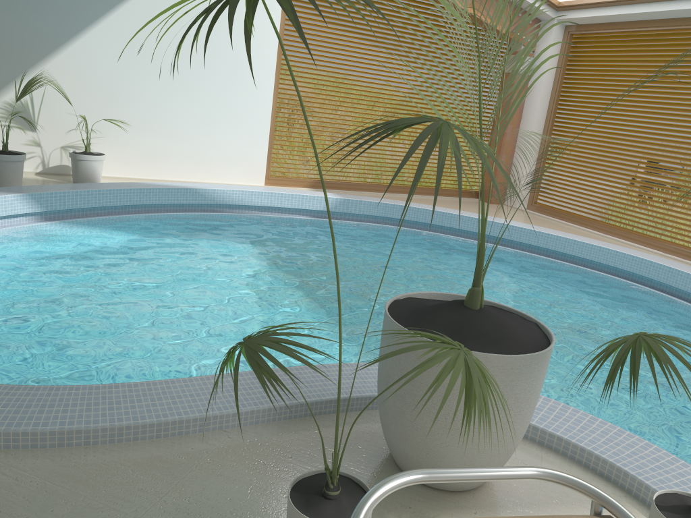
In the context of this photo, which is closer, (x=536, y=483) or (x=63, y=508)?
(x=63, y=508)

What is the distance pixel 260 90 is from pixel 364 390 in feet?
21.2

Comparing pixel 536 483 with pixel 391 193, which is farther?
pixel 391 193

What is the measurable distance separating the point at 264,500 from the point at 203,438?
450 mm

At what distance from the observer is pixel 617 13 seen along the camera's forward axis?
332 inches

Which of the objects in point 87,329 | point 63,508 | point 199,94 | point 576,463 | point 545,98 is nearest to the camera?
point 63,508

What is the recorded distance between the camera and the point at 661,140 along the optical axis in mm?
8342

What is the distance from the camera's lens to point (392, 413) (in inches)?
89.5

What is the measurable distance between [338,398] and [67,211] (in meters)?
5.93

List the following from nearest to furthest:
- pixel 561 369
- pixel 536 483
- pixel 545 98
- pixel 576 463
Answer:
pixel 536 483 < pixel 576 463 < pixel 561 369 < pixel 545 98

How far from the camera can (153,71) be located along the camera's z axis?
780 cm

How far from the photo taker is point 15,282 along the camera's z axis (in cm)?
456

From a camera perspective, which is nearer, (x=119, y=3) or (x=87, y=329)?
(x=87, y=329)

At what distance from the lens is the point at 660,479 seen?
2.46 m

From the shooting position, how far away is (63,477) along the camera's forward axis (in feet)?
6.94

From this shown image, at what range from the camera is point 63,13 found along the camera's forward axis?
7.19 meters

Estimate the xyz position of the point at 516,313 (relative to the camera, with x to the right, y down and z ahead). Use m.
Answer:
(0.73, 0.23, 2.55)

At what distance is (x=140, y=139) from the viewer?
796 centimetres

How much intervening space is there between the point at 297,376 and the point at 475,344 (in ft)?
3.61

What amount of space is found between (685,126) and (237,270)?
6331 mm

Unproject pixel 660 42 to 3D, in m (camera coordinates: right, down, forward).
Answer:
(4.42, -3.04, 8.38)

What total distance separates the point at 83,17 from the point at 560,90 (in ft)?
23.4

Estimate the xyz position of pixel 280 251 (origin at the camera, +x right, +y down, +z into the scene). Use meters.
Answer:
(-0.71, -0.08, 6.48)
